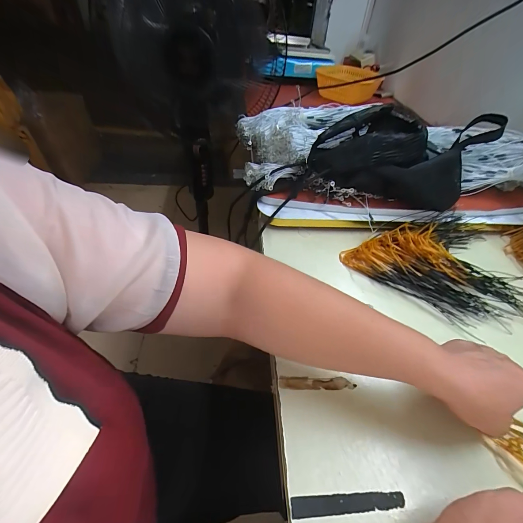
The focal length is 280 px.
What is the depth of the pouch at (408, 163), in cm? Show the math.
Edges: (306, 171), (507, 120)
Actual size ≈ 38.9 cm
Size in the image = √((507 − 306)² + (171 − 120)²) = 207 px
Depth = focal length × actual size ÷ size in the image = 280 × 38.9 ÷ 207 = 52.6 cm
